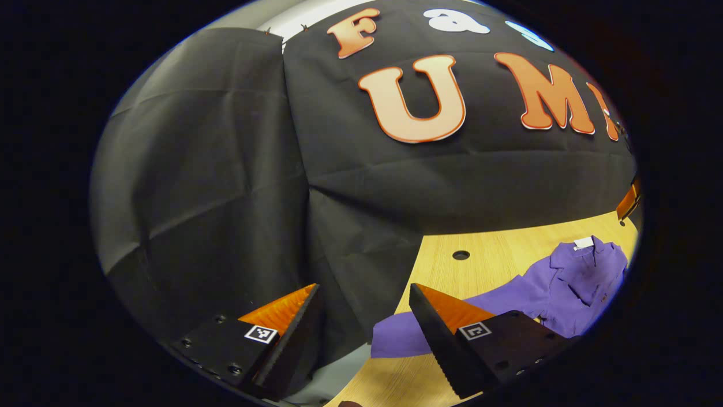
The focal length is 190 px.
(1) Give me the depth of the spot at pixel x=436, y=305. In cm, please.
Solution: 10.4
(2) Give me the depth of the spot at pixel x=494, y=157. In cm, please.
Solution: 44.2
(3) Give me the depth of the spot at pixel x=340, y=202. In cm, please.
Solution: 75.9
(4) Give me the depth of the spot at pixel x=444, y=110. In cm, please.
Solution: 45.0
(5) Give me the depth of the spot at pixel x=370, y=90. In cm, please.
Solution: 52.8
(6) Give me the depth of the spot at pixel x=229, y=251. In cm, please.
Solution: 41.6
